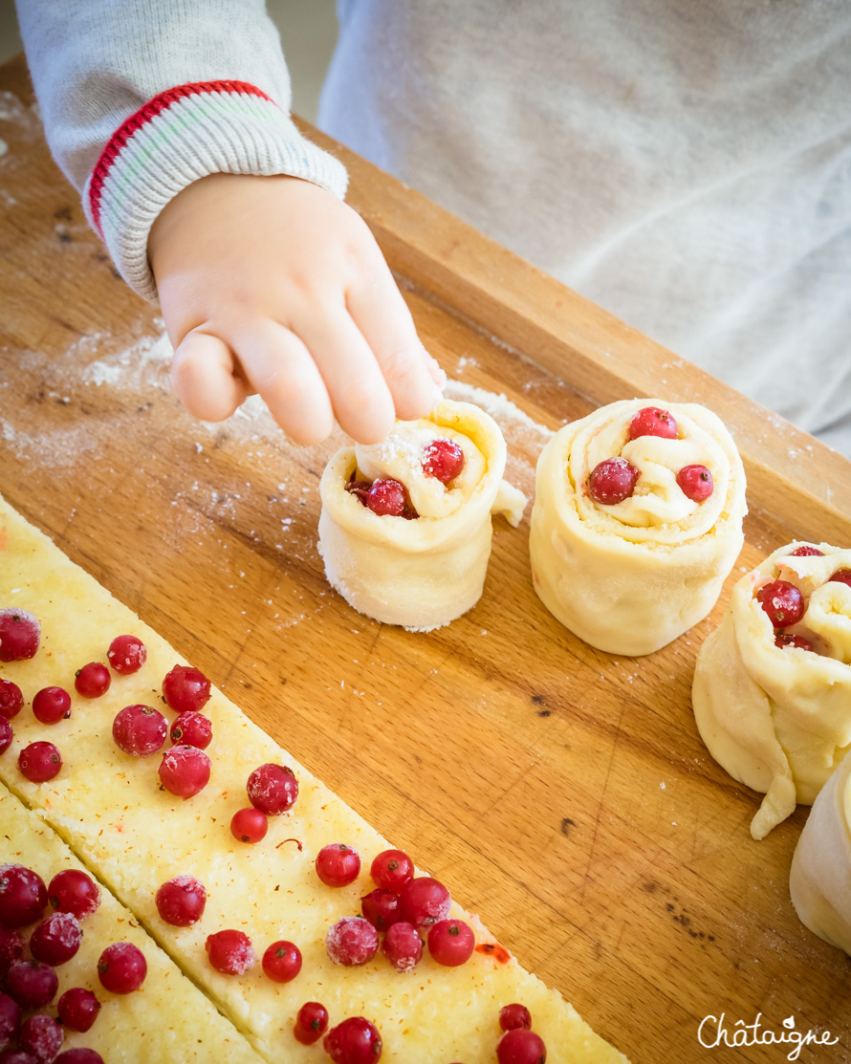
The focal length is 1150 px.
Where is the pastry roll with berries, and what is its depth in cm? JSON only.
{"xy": [636, 523], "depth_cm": 30.7}
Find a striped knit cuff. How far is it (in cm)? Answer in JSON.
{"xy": [187, 158], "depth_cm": 29.2}
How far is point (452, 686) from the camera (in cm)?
32.5
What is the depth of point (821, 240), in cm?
40.5
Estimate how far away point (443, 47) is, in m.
0.378
